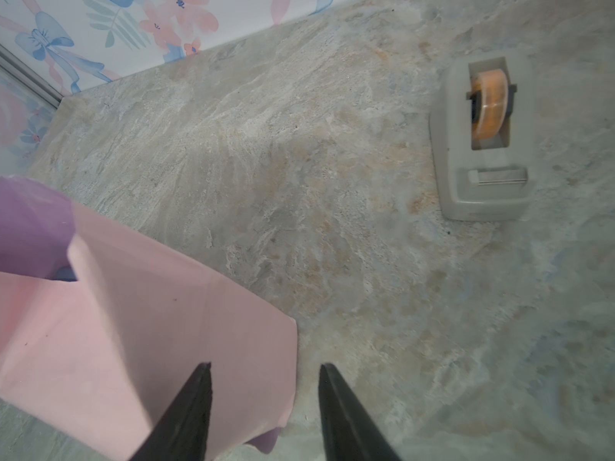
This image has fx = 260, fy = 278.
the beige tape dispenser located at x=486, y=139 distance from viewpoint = 215 millimetres
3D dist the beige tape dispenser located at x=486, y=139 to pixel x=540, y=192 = 61 millimetres
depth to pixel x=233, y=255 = 273 millimetres
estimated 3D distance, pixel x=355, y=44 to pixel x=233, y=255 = 291 millimetres
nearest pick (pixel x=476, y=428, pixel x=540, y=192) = pixel x=476, y=428
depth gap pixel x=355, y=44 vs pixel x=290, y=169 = 45 millimetres
